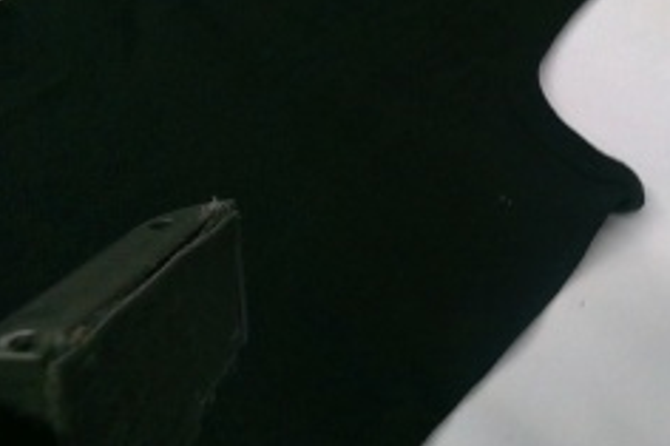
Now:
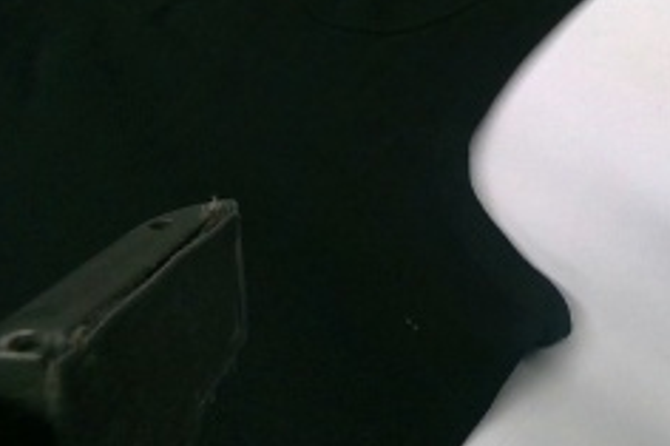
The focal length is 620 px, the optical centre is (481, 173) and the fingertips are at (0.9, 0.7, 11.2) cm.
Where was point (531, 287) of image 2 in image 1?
[606, 167]
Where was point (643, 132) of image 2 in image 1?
out of view
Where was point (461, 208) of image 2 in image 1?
[537, 114]
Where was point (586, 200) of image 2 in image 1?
[644, 109]
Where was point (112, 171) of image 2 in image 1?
[219, 95]
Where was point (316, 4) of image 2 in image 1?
out of view
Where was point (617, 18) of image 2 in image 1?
out of view
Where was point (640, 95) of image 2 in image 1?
out of view
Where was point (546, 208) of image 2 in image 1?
[611, 119]
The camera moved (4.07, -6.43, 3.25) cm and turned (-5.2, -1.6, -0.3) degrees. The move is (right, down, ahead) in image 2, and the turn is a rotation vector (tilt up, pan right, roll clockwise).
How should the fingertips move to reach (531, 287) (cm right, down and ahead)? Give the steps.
Same point in image 1: (606, 167)
Lens distortion: small
Without the rotation = (606, 167) rotated by (5.2, 1.6, 0.3) degrees = (625, 111)
Disparity in y = 111 - 287 = -176 px
Pixels from centre = 111 - 173 = -62 px
Depth = (focal length · move down - pixels from centre · move ahead) / disparity = (620 · (-6.43) - (-62) · 3.25) / (-176) = (-3986.6 - (-201.5)) / (-176) = -3785.1 / (-176) = 21.5 cm
Right of the camera = (x - centre x) · depth / focal length = (531 - 481) · 21.5 / 620 = 1.7 cm
Down from the camera = (y - centre y) · depth / focal length = (287 - 173) · 21.5 / 620 = 4.0 cm
From the fingertips = (right, down, depth) - fingertips = (1.7, 4.0, 21.5) - (0.9, 0.7, 11.2) = (0.8, 3.3, 10.3) cm
Would closing now pinch that exact spot? no
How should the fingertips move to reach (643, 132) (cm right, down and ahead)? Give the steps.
Same point in image 1: out of view, so can't triangulate
Estimated depth ≈ 26.3 cm
Right of the camera = (x - centre x) · depth / focal length = (643 - 481) · 26.3 / 620 = 6.9 cm
Down from the camera = (y - centre y) · depth / focal length = (132 - 173) · 26.3 / 620 = -1.7 cm
From the fingertips = (right, down, depth) - fingertips = (6.9, -1.7, 26.3) - (0.9, 0.7, 11.2) = (6.0, -2.4, 15.1) cm
Would closing now pinch that exact spot? no
